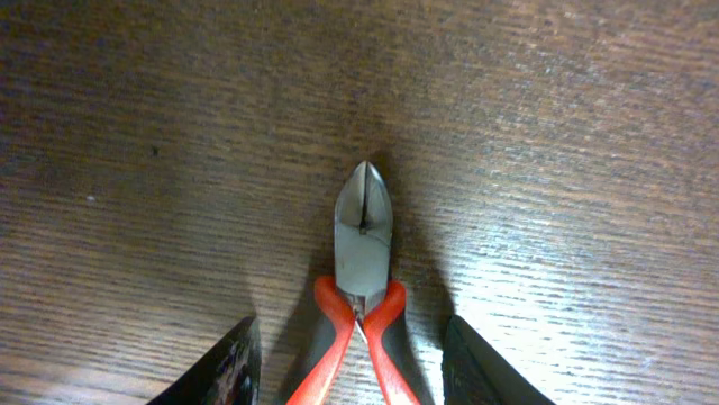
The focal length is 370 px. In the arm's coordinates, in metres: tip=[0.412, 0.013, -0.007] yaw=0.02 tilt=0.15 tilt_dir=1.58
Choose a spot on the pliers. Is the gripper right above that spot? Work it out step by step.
Pliers: pixel (361, 298)
Going straight down, the gripper lands at: (355, 335)
Error right in the picture ≈ 0.001 m
Error up in the picture ≈ 0.012 m
Picture right, in the arm's axes = (cos(yaw), sin(yaw)) = (cos(0.02), sin(0.02)) = (1.000, 0.020)
Picture up, in the arm's axes = (-sin(yaw), cos(yaw)) = (-0.020, 1.000)
Move = error right × picture right + error up × picture up = 0.001 × (1.000, 0.020) + 0.012 × (-0.020, 1.000) = (0.001, 0.012) m
Target = tip + move = (0.412, 0.013) + (0.001, 0.012) = (0.413, 0.025) m
Distance to move = √(0.001² + 0.012²) = 0.012 m
Lined up (within 0.02 m)? 0.012 < 0.02, so yes
